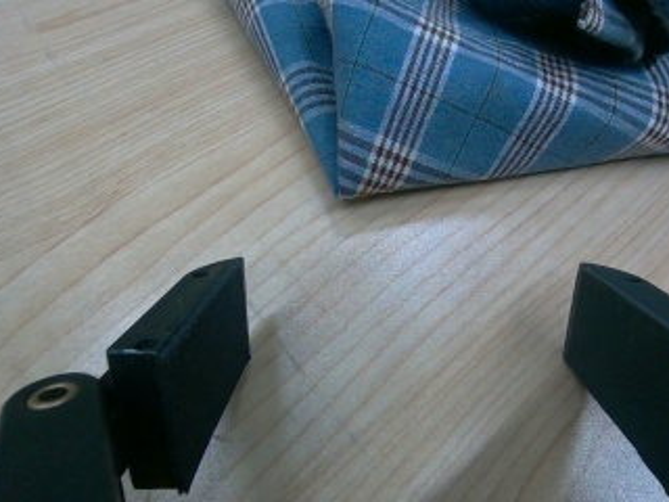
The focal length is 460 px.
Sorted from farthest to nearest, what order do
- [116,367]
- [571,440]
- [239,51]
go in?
[239,51] > [571,440] > [116,367]

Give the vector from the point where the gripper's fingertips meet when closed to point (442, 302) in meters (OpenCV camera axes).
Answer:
(0.010, 0.005, -0.003)

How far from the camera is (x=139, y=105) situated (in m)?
0.15

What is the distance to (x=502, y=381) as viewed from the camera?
0.10 m

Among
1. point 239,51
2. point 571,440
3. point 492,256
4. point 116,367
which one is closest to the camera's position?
point 116,367

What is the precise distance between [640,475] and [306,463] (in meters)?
0.07

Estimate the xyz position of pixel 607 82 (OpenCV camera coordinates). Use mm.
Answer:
(78, -48, 124)

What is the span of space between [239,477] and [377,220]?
0.226 feet

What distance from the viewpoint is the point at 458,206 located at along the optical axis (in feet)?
0.41

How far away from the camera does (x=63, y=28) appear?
6.70 inches

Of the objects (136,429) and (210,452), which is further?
(210,452)

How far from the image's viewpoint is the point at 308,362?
4.08 inches

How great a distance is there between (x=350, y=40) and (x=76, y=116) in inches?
3.63

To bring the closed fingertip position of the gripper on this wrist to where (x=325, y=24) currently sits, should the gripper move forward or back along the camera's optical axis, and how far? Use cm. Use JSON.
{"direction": "forward", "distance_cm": 3.1}

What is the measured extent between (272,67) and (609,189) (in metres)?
0.11

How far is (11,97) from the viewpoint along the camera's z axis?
0.15 metres

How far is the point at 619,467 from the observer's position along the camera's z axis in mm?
90

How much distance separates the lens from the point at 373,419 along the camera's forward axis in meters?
0.10

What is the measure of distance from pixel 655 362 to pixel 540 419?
0.04 meters

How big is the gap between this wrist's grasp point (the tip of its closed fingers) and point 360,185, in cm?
2.7

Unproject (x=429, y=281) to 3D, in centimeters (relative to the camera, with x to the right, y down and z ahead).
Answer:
(2.4, 0.8, 11.3)

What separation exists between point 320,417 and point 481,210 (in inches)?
2.70

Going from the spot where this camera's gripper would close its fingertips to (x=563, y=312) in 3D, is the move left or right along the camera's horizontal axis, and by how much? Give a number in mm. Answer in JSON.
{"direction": "right", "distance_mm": 39}

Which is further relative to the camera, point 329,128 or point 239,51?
point 239,51

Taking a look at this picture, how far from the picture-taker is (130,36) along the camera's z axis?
0.546 ft

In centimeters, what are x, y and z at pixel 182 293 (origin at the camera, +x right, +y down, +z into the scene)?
(-2.5, 0.7, 7.7)
